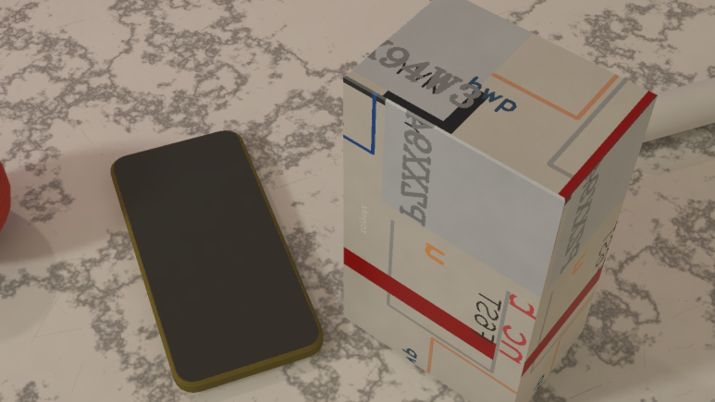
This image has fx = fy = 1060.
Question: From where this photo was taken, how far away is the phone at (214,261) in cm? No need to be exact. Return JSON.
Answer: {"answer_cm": 53}

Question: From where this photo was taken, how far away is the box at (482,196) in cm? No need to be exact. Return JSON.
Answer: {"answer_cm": 38}

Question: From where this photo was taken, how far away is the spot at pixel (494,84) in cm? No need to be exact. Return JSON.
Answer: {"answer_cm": 39}

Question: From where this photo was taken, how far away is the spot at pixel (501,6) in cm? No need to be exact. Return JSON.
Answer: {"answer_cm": 67}

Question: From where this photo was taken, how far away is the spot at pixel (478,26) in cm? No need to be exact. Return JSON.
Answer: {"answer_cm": 41}

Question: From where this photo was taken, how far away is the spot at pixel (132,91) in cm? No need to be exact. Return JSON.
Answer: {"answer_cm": 62}

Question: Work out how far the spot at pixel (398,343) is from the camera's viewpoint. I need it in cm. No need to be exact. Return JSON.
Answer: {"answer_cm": 50}

